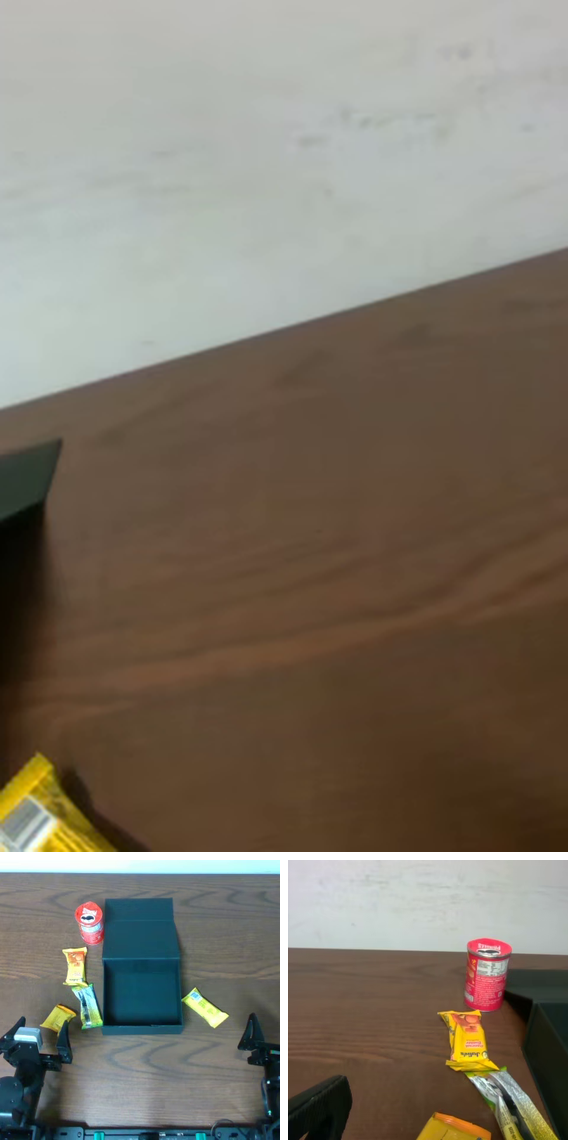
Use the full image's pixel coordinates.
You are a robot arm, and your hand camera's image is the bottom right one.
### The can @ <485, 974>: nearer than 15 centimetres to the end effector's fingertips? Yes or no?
no

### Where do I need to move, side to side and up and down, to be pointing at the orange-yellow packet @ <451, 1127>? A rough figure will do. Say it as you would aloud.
left by one centimetre, down by thirteen centimetres

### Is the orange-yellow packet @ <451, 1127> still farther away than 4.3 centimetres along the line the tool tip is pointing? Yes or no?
yes

